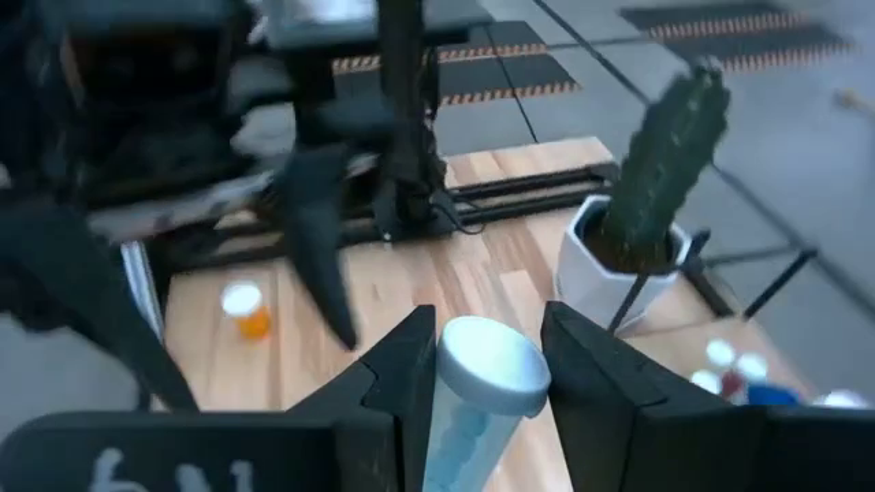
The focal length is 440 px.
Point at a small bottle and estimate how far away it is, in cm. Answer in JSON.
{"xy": [244, 306], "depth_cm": 52.4}
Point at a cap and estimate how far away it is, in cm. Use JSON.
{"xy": [494, 371], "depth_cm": 9.3}
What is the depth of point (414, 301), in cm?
61.6
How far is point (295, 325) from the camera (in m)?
0.583
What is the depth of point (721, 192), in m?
2.152
